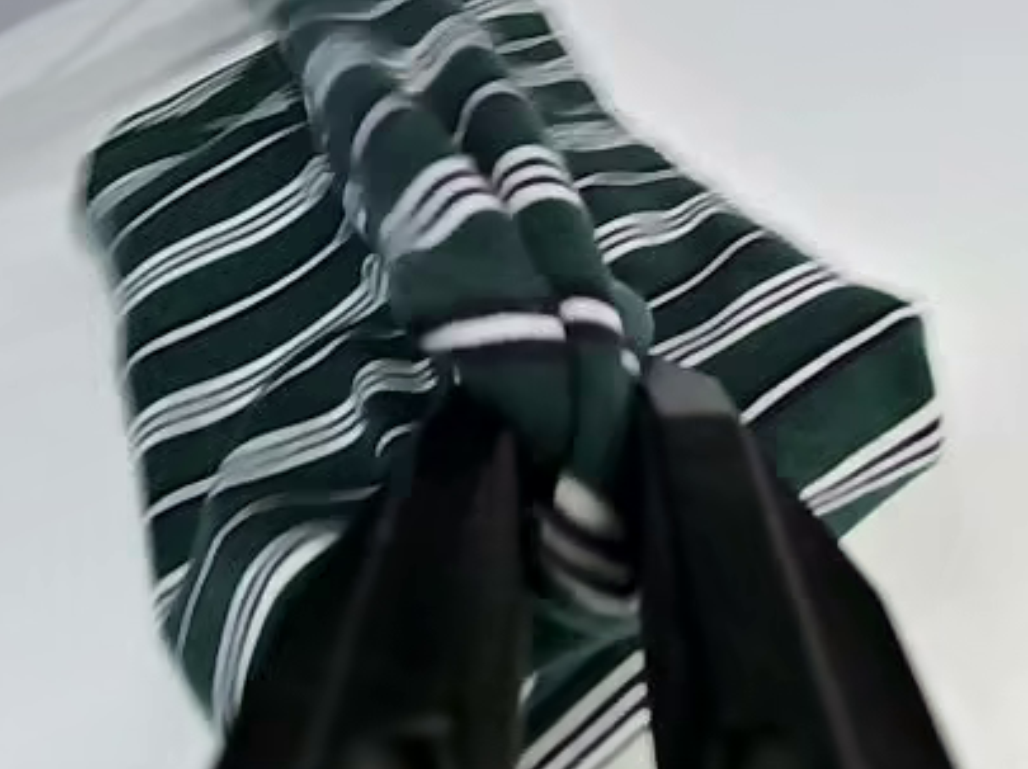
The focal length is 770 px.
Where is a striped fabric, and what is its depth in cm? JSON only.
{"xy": [392, 206], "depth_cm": 9.9}
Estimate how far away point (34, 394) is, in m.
0.22
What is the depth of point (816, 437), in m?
0.13
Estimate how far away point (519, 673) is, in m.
0.07
